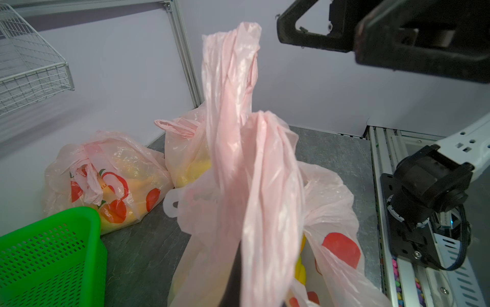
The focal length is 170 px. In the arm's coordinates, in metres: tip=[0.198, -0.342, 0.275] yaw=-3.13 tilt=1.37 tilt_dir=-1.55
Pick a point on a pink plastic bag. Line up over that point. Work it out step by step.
Pink plastic bag: at (109, 175)
Spot straight below the gripper: below the image
Gap right in the image ≈ -0.302 m
Gap up in the image ≈ 0.213 m
Image right, in the arm's axes = (cos(yaw), sin(yaw)) = (cos(-3.13), sin(-3.13)) = (-1.000, -0.012)
Image up, in the arm's axes = (-sin(yaw), cos(yaw)) = (0.012, -1.000)
Move = gap right × image right + gap up × image up = -0.302 × (-1.000, -0.012) + 0.213 × (0.012, -1.000) = (0.305, -0.209) m
New position = tip + move = (0.198, -0.342) + (0.305, -0.209) = (0.503, -0.551) m
Length of the move = √(0.305² + (-0.209)²) = 0.370 m
Lined up before the move (within 0.02 m)? 0.370 ≥ 0.02, so no
